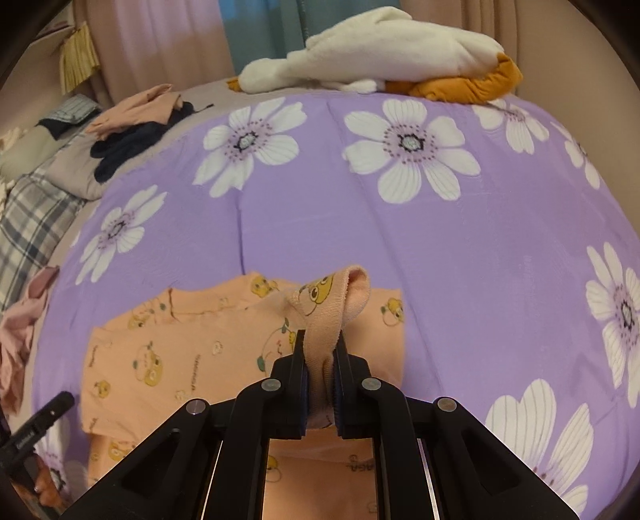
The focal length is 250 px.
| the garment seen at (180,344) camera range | 20.8 centimetres |
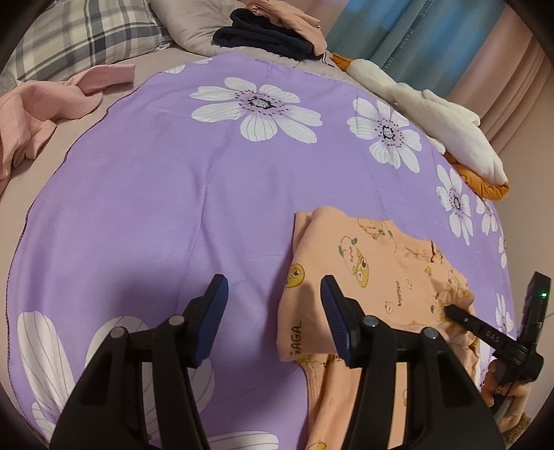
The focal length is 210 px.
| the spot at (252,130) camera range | 26.8 centimetres |
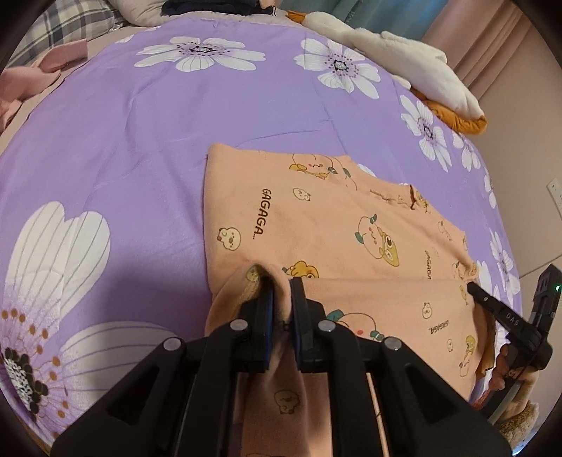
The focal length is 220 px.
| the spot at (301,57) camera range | 37.4 centimetres |
